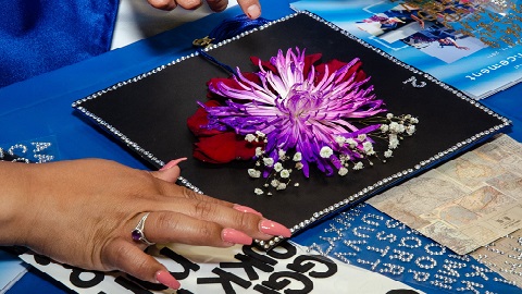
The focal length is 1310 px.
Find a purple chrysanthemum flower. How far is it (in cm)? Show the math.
Pixel: (300, 109)
Edge pixels: (202, 105), (378, 124)
Span in the image = sqrt((378 - 202)^2 + (124 - 105)^2) = 177 px
Physical span ≈ 14.0 cm
Depth = focal length * physical span / span in the image = 1310 * 14.0 / 177 = 103.6 cm
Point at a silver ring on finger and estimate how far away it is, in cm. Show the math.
Pixel: (140, 232)
Edge pixels: (141, 242), (145, 213)
Span in the image = sqrt((145 - 141)^2 + (242 - 213)^2) = 29 px
Physical span ≈ 2.0 cm
Depth = focal length * physical span / span in the image = 1310 * 2.0 / 29 = 90.3 cm
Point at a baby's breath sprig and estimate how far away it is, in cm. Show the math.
Pixel: (334, 152)
Edge pixels: (249, 174), (414, 129)
Span in the image = sqrt((414 - 249)^2 + (174 - 129)^2) = 171 px
Physical span ≈ 13.3 cm
Depth = focal length * physical span / span in the image = 1310 * 13.3 / 171 = 101.9 cm
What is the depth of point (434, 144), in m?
1.033
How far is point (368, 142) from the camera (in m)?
1.012
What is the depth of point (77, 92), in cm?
114.6
